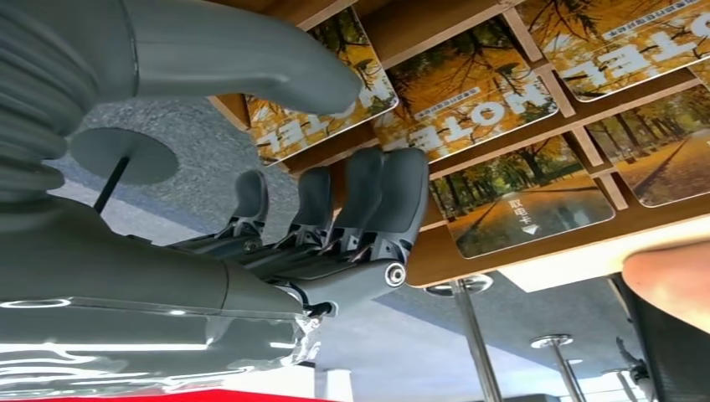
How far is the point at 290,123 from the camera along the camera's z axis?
0.441 ft

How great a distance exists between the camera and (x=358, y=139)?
13.9 centimetres

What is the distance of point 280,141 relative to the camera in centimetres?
13.6
